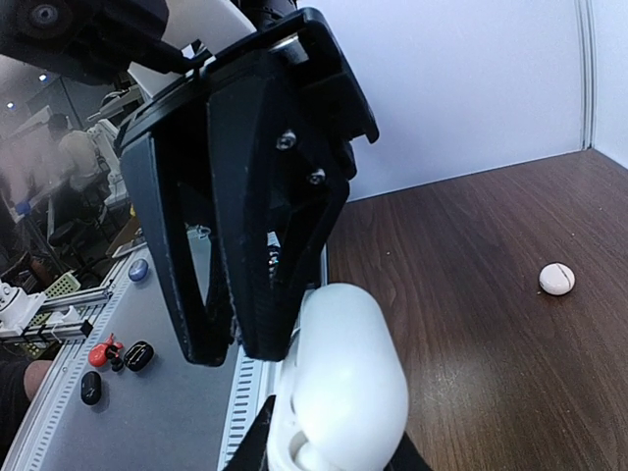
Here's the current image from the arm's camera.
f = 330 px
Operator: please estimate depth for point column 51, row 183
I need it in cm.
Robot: 279.4
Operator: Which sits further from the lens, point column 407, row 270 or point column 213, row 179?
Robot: point column 407, row 270
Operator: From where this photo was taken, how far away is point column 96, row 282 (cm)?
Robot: 245.6
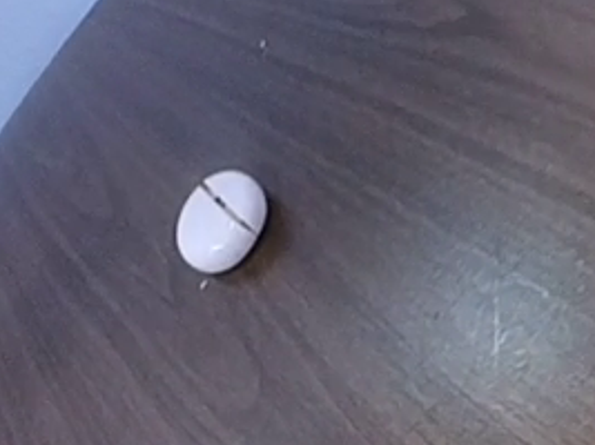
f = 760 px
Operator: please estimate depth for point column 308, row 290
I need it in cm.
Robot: 32.9
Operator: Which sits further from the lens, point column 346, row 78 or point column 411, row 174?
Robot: point column 346, row 78
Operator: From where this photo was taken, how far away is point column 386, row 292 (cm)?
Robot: 30.2
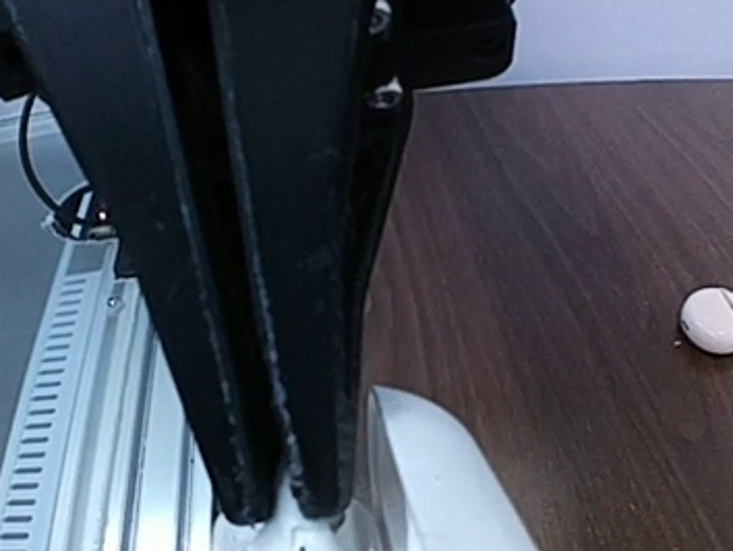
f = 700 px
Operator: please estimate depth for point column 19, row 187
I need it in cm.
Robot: 58.9
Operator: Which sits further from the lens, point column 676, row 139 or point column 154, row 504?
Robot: point column 676, row 139
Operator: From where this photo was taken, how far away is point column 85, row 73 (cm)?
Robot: 7.2
